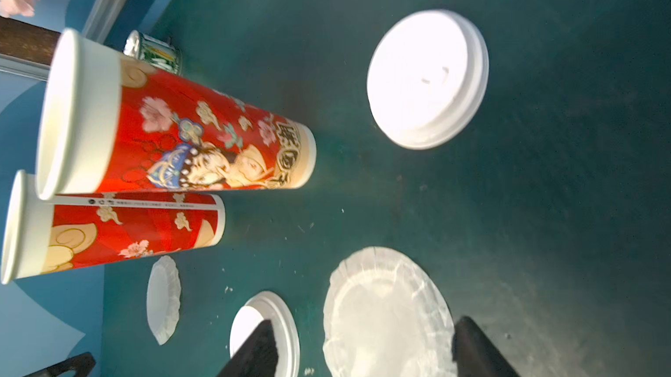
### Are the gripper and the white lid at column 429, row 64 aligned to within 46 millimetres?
No

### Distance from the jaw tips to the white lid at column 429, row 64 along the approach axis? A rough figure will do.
149 millimetres

